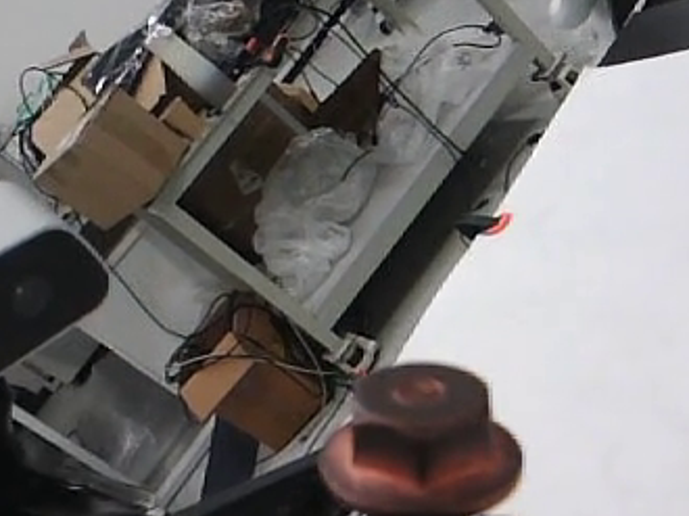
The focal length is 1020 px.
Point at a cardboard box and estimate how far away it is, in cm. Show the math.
Location: (257, 395)
Edge pixels: (215, 348), (298, 431)
Apparent size = sqrt((298 - 215)**2 + (431 - 348)**2) = 117 px
Real size ~ 26.8 cm
Distance = focal length * real size / apparent size = 1020 * 26.8 / 117 = 233.6 cm
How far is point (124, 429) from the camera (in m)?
2.952
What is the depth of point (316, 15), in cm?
229.4
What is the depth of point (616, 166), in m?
0.733
